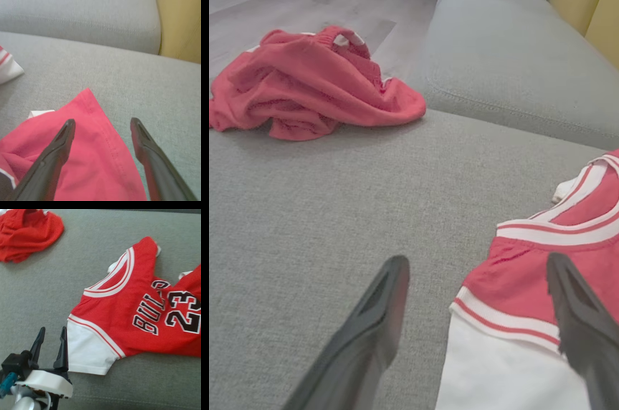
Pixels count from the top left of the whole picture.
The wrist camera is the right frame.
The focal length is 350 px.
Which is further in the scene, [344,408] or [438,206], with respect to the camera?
[438,206]

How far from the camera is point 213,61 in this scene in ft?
4.446

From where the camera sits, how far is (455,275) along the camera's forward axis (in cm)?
21.9

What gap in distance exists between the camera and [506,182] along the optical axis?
0.308 metres

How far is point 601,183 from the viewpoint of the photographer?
26.8 cm

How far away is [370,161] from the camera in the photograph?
0.308m

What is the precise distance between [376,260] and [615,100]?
2.129ft

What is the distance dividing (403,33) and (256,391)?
85.73 inches

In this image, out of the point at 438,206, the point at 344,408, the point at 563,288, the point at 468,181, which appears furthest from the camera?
the point at 468,181

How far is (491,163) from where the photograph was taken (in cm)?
33.1

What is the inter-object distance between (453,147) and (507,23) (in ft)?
2.663

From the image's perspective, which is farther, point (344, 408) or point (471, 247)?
point (471, 247)

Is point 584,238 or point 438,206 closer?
point 584,238

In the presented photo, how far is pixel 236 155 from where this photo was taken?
297 mm

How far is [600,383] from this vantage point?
6.3 centimetres

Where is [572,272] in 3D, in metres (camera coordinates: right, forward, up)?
(0.041, 0.085, -0.017)

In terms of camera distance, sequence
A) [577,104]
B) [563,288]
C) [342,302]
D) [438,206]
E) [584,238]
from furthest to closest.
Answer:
[577,104] → [438,206] → [584,238] → [342,302] → [563,288]

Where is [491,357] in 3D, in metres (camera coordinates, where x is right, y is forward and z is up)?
(0.041, 0.177, -0.081)

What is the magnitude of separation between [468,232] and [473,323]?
0.075 m

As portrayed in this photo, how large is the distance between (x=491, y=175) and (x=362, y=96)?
135mm

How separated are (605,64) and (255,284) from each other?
100.4cm

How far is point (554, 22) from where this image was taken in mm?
1242

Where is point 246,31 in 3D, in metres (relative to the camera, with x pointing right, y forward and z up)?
(-0.695, 1.640, 0.727)
